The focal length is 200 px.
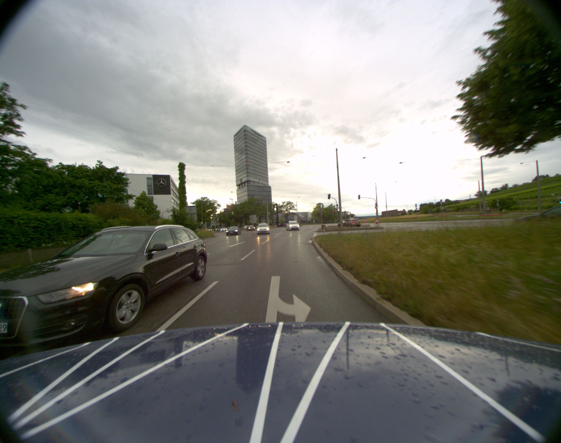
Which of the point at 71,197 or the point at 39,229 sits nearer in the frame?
the point at 39,229

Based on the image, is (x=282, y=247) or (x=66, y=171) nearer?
(x=282, y=247)

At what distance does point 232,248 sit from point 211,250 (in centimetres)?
141

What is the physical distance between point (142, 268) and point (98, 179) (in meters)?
38.3

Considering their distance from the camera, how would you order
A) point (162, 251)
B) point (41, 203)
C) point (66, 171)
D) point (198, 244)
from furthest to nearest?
point (66, 171), point (41, 203), point (198, 244), point (162, 251)

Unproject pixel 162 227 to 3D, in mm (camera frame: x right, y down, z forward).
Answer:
(-16921, 543, 27891)

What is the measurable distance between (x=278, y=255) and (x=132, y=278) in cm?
676

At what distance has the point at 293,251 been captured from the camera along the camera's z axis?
35.1 ft

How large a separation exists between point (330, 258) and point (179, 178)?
30.5 meters

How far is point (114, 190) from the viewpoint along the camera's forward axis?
107 ft

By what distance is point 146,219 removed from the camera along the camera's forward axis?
71.9 ft

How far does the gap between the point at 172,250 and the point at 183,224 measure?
68.6ft

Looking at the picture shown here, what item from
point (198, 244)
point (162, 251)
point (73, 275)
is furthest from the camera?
point (198, 244)

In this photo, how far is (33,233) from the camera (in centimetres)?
1117

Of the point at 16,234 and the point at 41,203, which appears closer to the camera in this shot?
the point at 16,234

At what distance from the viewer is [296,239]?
57.1 ft

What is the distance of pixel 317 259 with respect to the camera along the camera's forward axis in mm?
8449

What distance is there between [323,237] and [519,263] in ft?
39.5

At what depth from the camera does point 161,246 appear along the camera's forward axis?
15.7ft

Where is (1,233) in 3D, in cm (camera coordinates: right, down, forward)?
(-1376, 50, 968)

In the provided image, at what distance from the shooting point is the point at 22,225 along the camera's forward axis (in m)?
10.6

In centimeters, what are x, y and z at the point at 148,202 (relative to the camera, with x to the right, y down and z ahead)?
(-4408, -703, 6508)

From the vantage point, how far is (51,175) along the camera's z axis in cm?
1293
